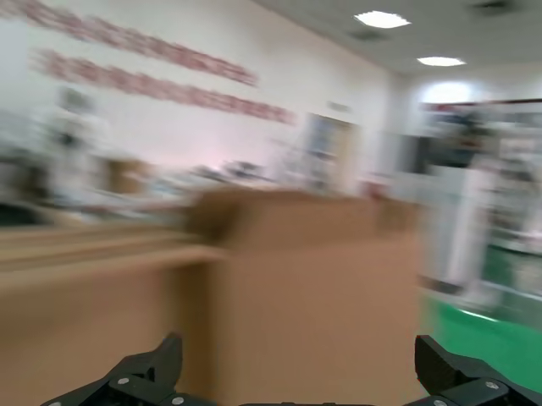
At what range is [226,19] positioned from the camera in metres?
4.425

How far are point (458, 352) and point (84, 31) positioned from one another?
457.2cm

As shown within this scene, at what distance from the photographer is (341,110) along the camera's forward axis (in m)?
5.531

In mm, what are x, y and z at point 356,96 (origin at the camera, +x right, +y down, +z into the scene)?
(1426, -1838, 5613)

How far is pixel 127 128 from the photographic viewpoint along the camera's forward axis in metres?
4.057

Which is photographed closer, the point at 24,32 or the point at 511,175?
the point at 24,32

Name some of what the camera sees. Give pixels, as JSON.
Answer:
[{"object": "cardboard wall", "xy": [305, 288]}]

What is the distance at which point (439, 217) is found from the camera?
2.379m

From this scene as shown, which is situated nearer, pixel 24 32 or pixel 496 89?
pixel 24 32

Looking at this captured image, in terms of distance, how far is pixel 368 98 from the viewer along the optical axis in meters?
5.731

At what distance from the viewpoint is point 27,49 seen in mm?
3466

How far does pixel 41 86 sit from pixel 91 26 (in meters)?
0.891

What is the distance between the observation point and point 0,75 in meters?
3.372

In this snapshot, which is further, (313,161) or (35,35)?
(313,161)

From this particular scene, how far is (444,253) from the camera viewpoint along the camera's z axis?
2.373 metres

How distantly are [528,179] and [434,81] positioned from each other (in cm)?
222.3

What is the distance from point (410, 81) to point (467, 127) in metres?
3.677

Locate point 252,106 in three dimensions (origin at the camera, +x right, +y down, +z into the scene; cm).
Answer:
(-29.2, -143.0, 483.3)
